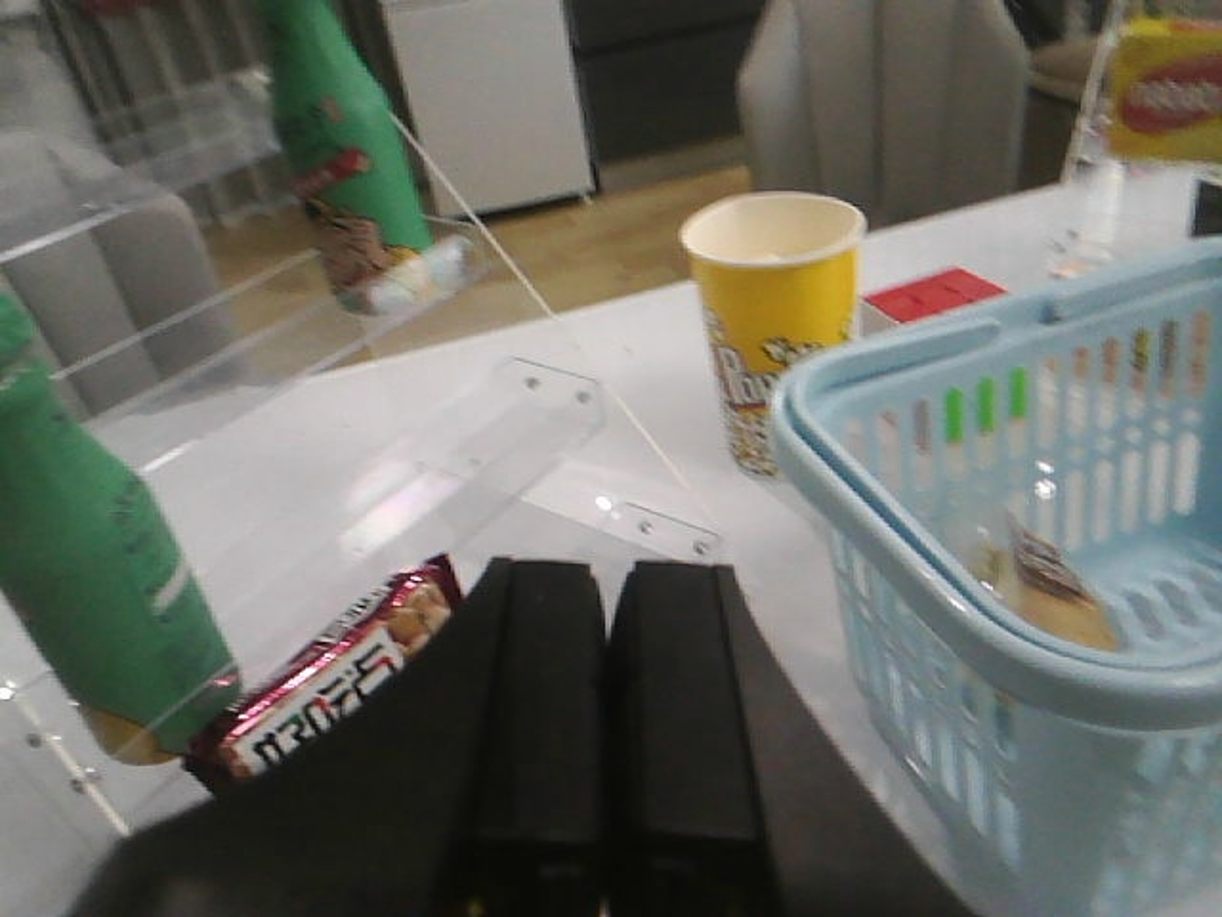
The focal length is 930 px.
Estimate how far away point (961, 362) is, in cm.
46.9
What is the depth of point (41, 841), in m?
0.507
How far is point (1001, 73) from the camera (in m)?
1.553
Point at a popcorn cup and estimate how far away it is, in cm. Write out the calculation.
Position in the image: (753, 297)
Endpoints: (711, 345), (854, 311)
Span in pixels = sqrt((854 - 711)^2 + (345 - 311)^2) = 147 px
Real span ≈ 9.7 cm
Distance = focal length * real span / span in pixels = 930 * 9.7 / 147 = 61.4 cm
